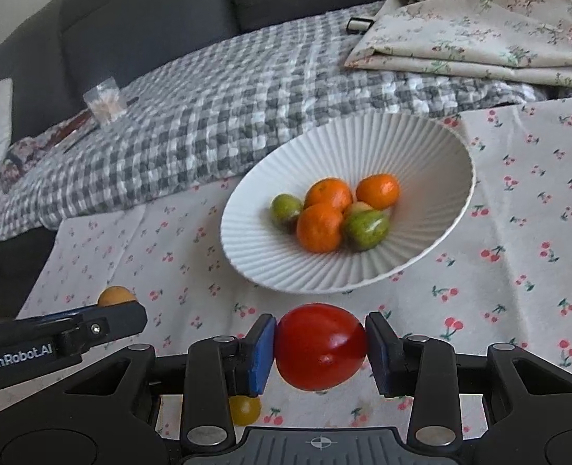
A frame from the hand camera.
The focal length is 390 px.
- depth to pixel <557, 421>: 50 millimeters
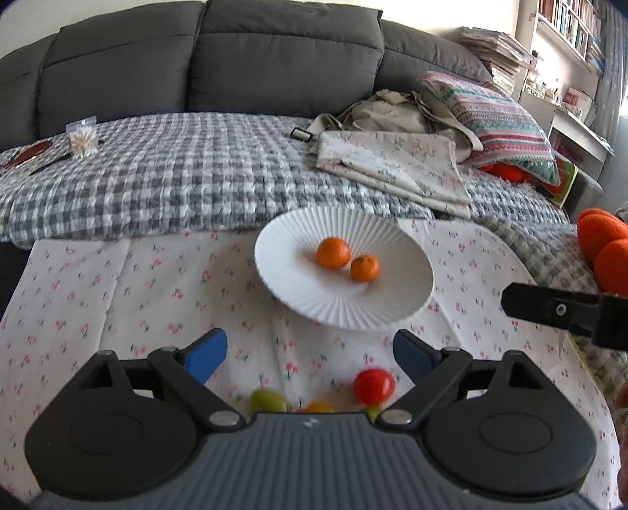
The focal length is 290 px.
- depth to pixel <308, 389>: 249 millimeters
